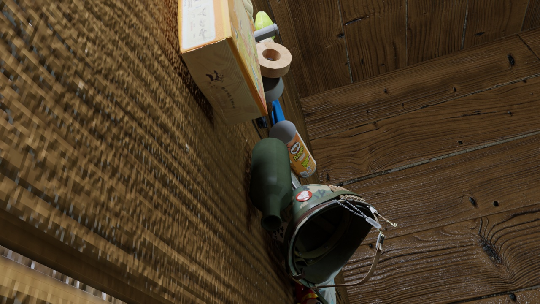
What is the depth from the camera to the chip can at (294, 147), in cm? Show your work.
Opposite edges: (276, 123), (312, 174)
Actual size across the view ~ 18.0 cm
Size in pixels = sqrt((312 - 276)**2 + (174 - 123)**2) = 62 px
Focal length ~ 390 px
Depth = focal length * actual size / size in pixels = 390 * 18.0 / 62 = 113.2 cm
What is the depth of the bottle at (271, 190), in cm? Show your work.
Opposite edges: (271, 137), (270, 230)
Actual size across the view ~ 15.8 cm
Size in pixels = sqrt((271 - 270)**2 + (230 - 137)**2) = 93 px
Depth = focal length * actual size / size in pixels = 390 * 15.8 / 93 = 66.3 cm
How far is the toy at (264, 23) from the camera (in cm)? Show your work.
Opposite edges: (262, 10), (266, 41)
Actual size across the view ~ 7.8 cm
Size in pixels = sqrt((266 - 262)**2 + (41 - 10)**2) = 31 px
Depth = focal length * actual size / size in pixels = 390 * 7.8 / 31 = 98.1 cm
